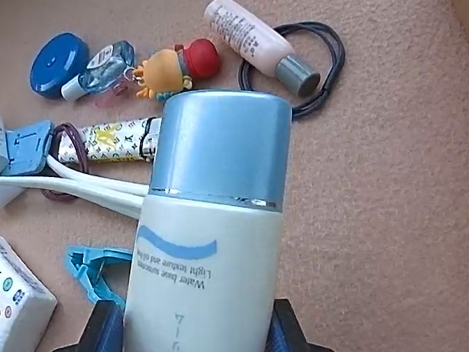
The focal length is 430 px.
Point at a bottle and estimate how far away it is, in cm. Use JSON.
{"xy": [201, 284], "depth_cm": 9.5}
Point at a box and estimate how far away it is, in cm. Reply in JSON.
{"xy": [4, 303], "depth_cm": 22.2}
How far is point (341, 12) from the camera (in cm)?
19.4
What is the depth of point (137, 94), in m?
0.232
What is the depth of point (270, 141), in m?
0.096
